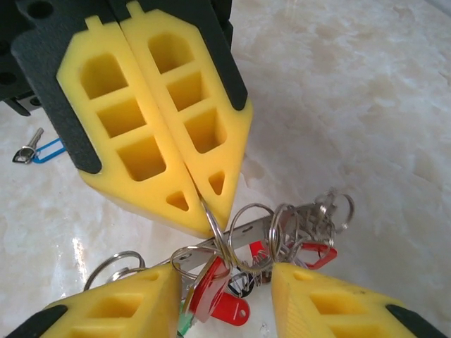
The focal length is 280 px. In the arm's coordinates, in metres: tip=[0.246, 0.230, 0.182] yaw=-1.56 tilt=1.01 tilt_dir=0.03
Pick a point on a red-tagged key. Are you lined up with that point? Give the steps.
Red-tagged key: at (232, 310)
Going straight down, the gripper lands at: (227, 276)
Error right in the image ≈ 0.003 m
Error up in the image ≈ 0.005 m (as if seen from straight overhead; perspective puts the point's pixel below the landing spot)
Image right, in the arm's axes = (cos(yaw), sin(yaw)) = (cos(-1.56), sin(-1.56)) = (0.011, -1.000)
Image up, in the arm's axes = (-sin(yaw), cos(yaw)) = (1.000, 0.011)
Move = error right * image right + error up * image up = 0.003 * (0.011, -1.000) + 0.005 * (1.000, 0.011) = (0.005, -0.003) m
New position = tip + move = (0.246, 0.230) + (0.005, -0.003) = (0.251, 0.227) m
Distance to move = sqrt(0.005^2 + (-0.003)^2) = 0.006 m
Lined up (within 0.02 m)? 0.006 < 0.02, so yes
